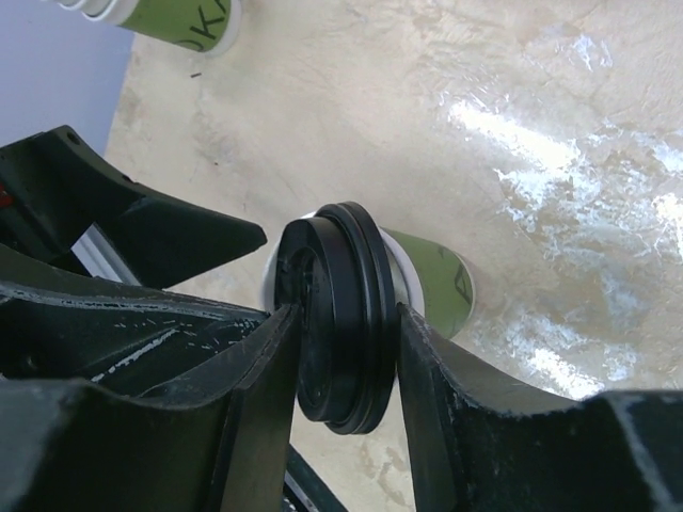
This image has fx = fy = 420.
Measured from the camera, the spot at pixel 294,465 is 0.355 metres away.
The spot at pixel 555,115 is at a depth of 0.232 metres.
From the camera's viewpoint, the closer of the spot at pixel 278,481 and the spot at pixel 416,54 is the spot at pixel 278,481.
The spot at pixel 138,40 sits 0.495 metres from the camera.
